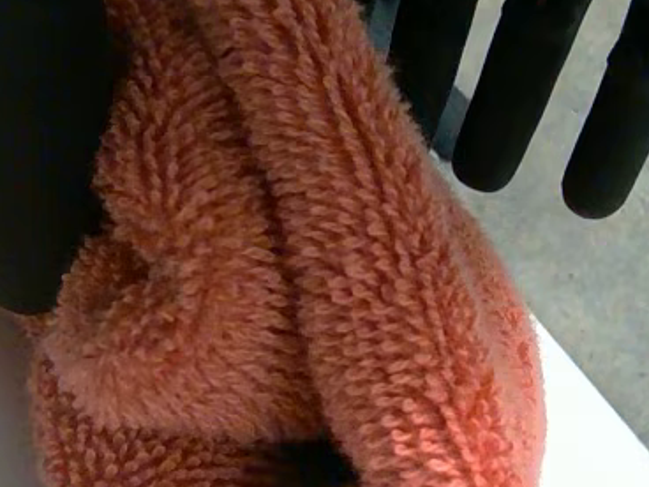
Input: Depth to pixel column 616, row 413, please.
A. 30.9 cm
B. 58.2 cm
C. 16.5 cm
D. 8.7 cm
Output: B
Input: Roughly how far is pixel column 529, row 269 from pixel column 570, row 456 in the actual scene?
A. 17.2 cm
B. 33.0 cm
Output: B
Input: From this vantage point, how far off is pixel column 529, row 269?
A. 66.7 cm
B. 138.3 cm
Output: A
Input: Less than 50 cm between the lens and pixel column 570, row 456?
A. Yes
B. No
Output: A
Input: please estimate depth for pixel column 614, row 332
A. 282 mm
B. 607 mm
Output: B
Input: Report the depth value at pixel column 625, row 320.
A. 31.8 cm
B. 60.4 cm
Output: B
